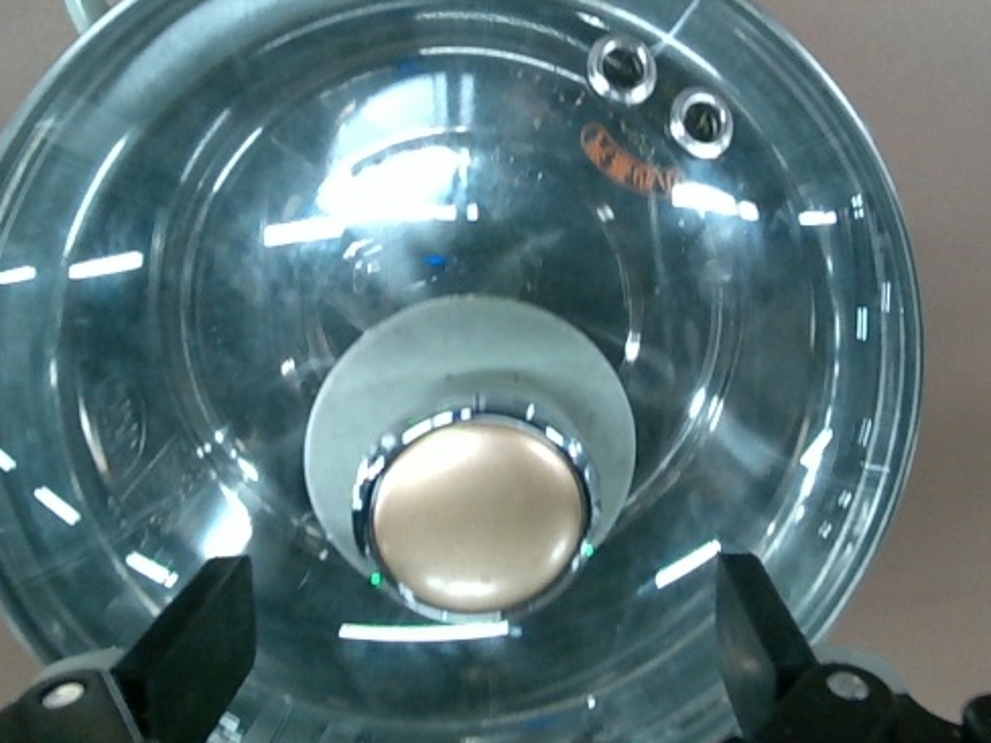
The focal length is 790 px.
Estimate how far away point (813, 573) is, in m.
0.213
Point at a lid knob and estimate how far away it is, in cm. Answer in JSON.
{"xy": [474, 512], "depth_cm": 14.8}
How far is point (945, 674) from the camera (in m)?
0.400
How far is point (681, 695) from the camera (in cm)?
21.4
